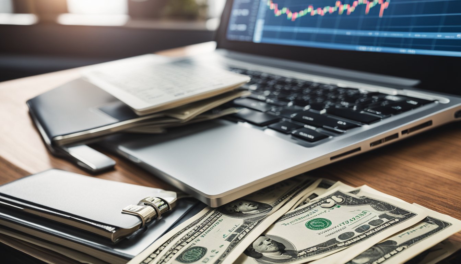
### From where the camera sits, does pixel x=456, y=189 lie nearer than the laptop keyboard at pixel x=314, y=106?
yes

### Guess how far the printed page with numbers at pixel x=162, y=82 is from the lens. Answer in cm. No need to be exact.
60 cm

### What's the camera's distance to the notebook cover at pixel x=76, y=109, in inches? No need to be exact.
23 in

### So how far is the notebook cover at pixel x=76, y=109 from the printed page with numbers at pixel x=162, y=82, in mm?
89 mm

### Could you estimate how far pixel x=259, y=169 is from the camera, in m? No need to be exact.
0.46 m

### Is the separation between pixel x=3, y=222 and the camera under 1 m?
yes

